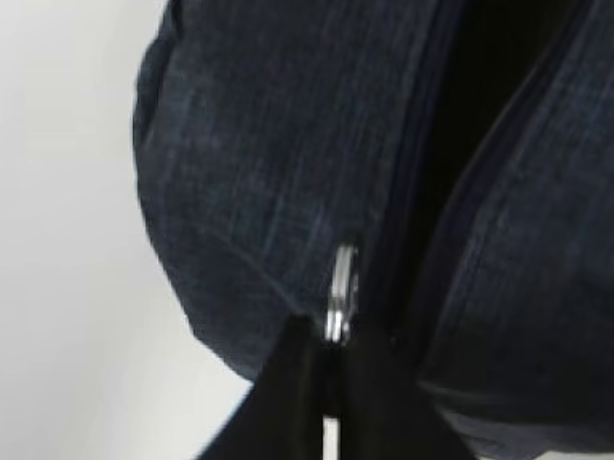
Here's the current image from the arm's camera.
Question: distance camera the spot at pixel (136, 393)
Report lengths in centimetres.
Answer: Roughly 35.2 centimetres

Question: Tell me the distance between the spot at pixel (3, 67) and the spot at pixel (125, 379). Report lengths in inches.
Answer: Roughly 6.8 inches

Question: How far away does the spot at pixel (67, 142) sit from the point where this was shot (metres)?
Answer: Roughly 0.384 metres

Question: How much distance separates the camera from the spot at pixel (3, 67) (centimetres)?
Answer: Roughly 40.2 centimetres

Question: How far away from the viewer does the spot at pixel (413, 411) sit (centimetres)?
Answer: Roughly 8.9 centimetres

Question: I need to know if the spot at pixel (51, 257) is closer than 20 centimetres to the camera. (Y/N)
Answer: N

